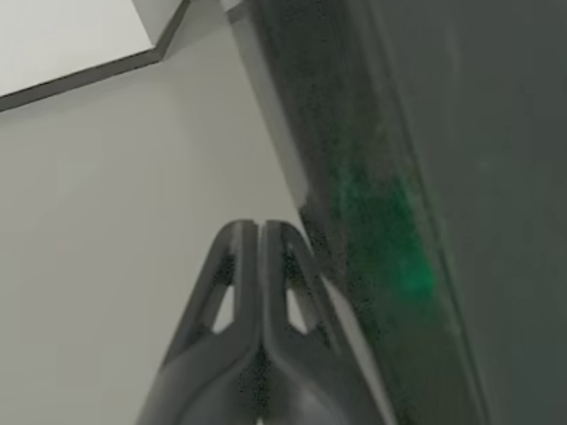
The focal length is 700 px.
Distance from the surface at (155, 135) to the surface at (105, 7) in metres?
0.52 meters
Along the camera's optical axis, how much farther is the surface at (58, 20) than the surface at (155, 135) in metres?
0.35 meters
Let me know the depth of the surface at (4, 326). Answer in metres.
0.91 meters
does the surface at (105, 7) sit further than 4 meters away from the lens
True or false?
false
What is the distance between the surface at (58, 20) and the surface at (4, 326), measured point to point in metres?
0.96 meters
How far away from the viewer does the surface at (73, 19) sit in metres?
1.62 meters
